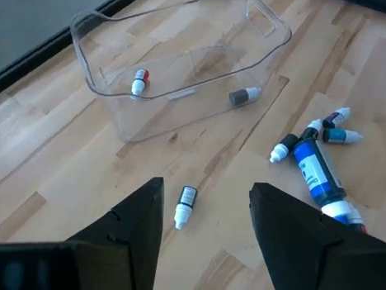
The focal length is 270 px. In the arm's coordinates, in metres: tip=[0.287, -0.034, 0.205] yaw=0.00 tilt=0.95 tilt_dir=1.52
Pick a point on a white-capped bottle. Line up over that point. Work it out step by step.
White-capped bottle: pixel (184, 205)
Spot straight below the gripper: (180, 272)
Offset right in the image: about 0.003 m
Offset up in the image: about 0.067 m
Image right, in the arm's axes = (cos(yaw), sin(yaw)) = (cos(0.00), sin(0.00)) = (1.000, 0.000)
Image up, in the arm's axes = (-sin(yaw), cos(yaw)) = (0.000, 1.000)
Move = offset right * image right + offset up * image up = 0.003 * (1.000, 0.000) + 0.067 * (0.000, 1.000) = (0.003, 0.067) m
New position = tip + move = (0.287, -0.034) + (0.003, 0.067) = (0.290, 0.033) m
Length of the move = sqrt(0.003^2 + 0.067^2) = 0.067 m
Lined up before the move (within 0.02 m)? 0.067 >= 0.02, so no
